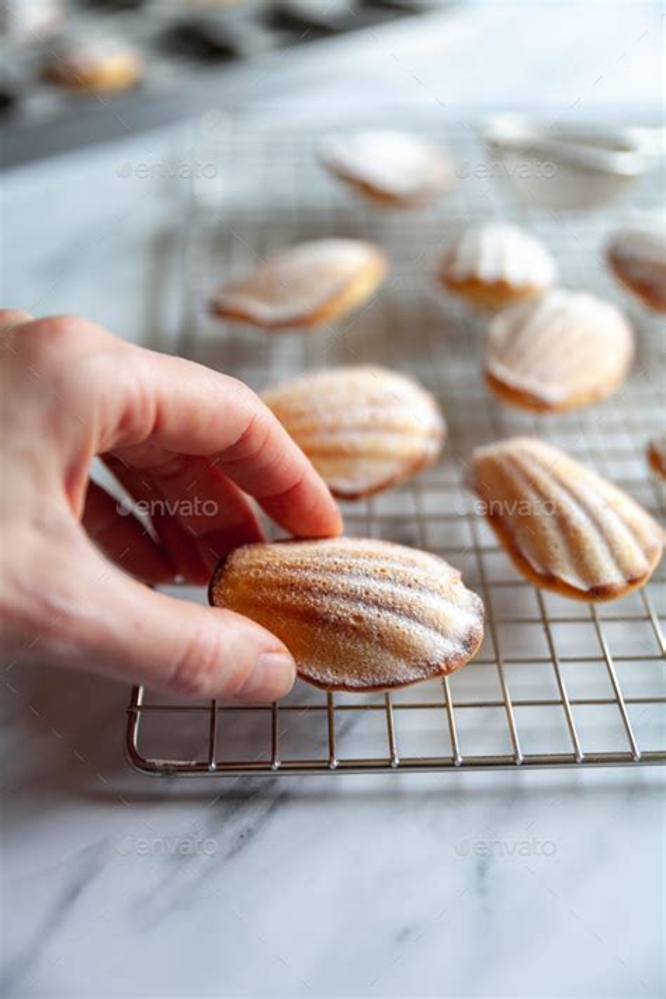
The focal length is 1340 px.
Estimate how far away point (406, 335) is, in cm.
49.9
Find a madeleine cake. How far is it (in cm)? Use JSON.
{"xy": [356, 609], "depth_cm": 34.7}
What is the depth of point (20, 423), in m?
0.282
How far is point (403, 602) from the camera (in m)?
0.350
